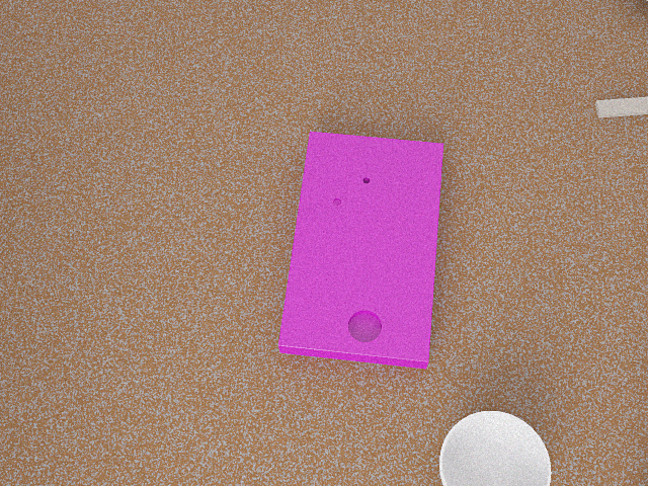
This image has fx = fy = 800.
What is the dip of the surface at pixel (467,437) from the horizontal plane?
53°
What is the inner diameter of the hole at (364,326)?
3 centimetres
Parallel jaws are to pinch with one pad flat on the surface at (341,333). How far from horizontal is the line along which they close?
90°
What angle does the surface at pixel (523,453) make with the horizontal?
54°
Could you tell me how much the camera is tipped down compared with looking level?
66°
